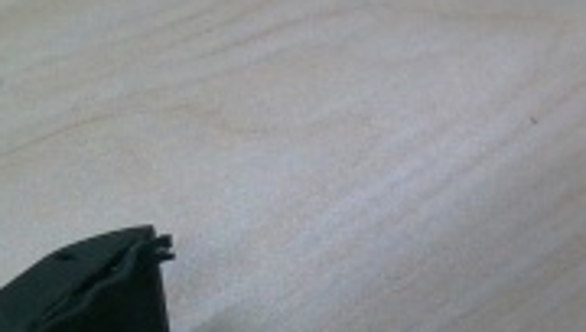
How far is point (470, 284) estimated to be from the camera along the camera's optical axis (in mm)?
100

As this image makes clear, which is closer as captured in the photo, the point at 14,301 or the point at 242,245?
the point at 14,301

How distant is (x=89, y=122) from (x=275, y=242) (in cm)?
4.0

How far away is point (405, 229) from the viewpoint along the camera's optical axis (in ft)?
0.348

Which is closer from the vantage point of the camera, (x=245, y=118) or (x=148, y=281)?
(x=148, y=281)

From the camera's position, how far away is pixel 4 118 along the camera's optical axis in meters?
0.131

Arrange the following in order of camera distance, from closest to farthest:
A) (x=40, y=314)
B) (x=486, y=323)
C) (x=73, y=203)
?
1. (x=40, y=314)
2. (x=486, y=323)
3. (x=73, y=203)

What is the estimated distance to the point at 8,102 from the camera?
0.436 feet

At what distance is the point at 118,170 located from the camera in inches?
4.78

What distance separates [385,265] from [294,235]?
15 mm

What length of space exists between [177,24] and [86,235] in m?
0.042

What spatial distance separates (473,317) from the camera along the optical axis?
97 mm

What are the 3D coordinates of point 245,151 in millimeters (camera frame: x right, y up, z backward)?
(-7, 2, -119)

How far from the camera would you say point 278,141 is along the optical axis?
119 millimetres

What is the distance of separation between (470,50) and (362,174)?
3.0 cm

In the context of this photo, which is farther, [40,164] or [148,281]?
[40,164]

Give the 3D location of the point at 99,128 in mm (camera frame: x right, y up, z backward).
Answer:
(-31, 6, -127)

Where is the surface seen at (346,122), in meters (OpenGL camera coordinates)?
(0.009, 0.007, -0.118)

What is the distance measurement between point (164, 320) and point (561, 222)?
0.058m

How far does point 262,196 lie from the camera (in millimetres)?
114

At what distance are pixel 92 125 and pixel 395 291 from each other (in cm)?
5.9

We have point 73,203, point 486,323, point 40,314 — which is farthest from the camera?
point 73,203

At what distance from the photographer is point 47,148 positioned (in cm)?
12.7
